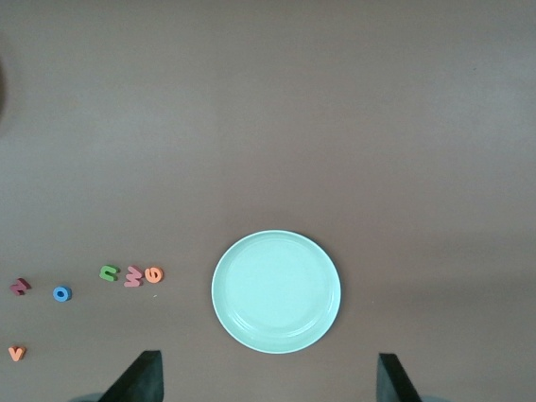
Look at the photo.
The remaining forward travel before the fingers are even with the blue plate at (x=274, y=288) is 41.1 centimetres.
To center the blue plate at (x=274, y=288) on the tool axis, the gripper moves 2.1 centimetres to the left and 8.3 centimetres down.
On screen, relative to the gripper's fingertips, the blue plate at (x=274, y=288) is higher.
